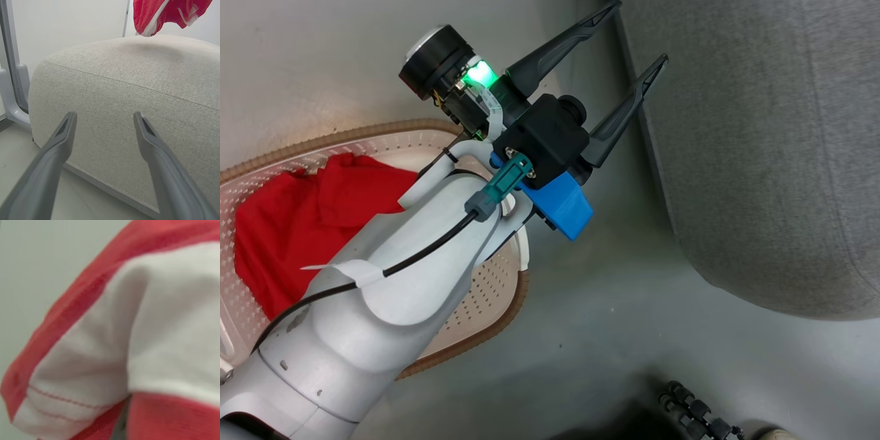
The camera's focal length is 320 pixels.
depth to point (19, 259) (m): 0.52
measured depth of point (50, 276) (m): 0.54
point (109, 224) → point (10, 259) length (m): 0.16
